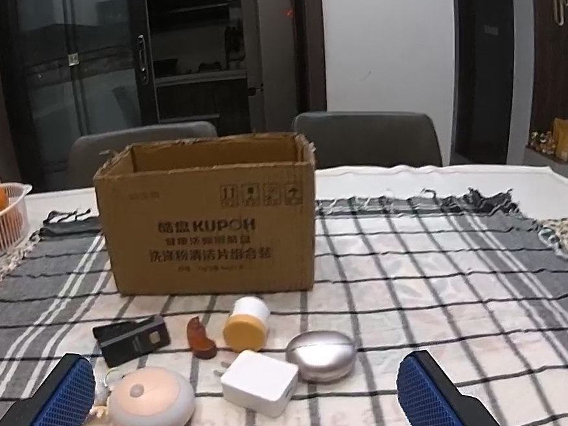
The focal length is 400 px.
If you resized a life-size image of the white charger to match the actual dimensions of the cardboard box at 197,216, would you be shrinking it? no
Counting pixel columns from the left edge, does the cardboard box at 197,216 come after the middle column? no
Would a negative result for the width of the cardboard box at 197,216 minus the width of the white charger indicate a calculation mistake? yes
